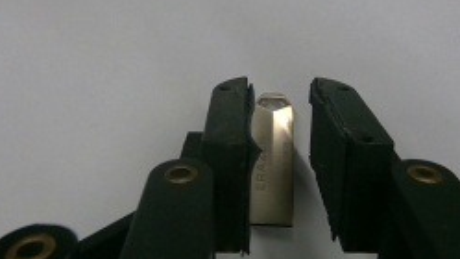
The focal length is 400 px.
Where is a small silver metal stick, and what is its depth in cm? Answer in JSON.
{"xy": [272, 171], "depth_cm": 11.1}
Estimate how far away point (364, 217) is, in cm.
7.0
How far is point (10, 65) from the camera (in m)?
0.13
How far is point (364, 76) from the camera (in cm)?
13.0
